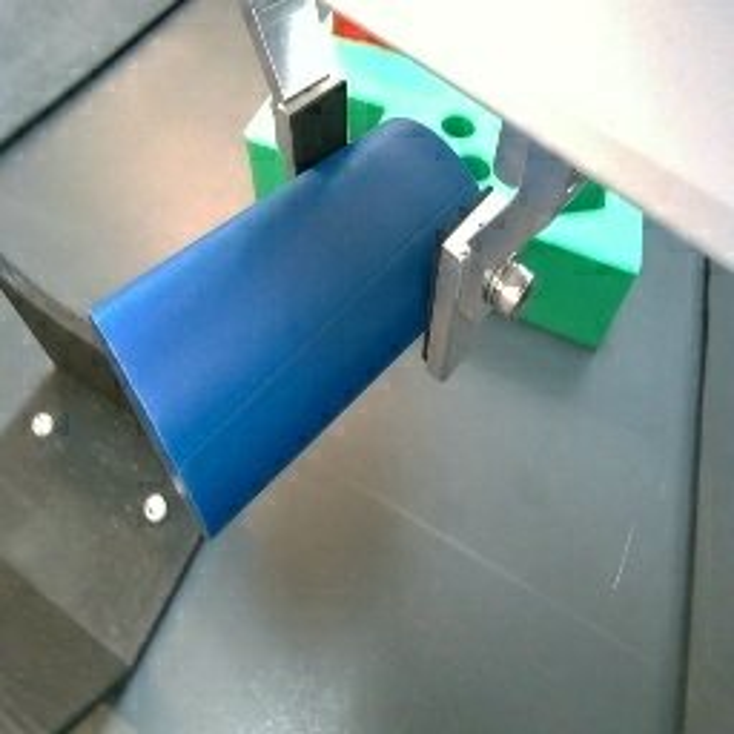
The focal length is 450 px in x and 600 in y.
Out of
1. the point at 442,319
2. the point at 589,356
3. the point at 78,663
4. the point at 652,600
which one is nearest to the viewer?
the point at 442,319

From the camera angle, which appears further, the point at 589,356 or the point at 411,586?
the point at 589,356

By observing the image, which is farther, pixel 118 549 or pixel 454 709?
pixel 118 549

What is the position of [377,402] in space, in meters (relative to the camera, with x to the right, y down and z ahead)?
(0.010, 0.015, 0.247)

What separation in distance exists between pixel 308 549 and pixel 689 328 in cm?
24.6

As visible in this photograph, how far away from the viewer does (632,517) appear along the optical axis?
0.716ft

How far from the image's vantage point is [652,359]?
0.26 metres

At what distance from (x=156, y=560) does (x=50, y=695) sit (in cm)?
5.1

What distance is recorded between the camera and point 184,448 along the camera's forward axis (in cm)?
8.9

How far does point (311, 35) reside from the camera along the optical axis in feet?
0.41

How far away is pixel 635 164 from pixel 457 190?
72 mm

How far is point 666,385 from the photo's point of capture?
0.25 meters

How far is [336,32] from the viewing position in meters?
0.32

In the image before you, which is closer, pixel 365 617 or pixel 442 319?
pixel 442 319

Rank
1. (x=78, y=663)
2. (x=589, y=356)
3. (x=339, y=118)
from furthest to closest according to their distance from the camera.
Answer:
(x=589, y=356) > (x=78, y=663) > (x=339, y=118)

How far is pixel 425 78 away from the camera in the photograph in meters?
0.30

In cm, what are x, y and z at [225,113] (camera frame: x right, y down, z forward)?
(-11.1, -15.8, 37.0)

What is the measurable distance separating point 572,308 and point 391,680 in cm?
17.6

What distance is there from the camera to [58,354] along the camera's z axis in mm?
230

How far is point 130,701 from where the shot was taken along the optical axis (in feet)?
0.60

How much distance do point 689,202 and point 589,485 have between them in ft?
0.66

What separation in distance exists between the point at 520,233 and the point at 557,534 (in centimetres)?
15.4

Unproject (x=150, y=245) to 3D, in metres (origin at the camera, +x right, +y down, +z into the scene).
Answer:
(-0.141, -0.062, 0.302)
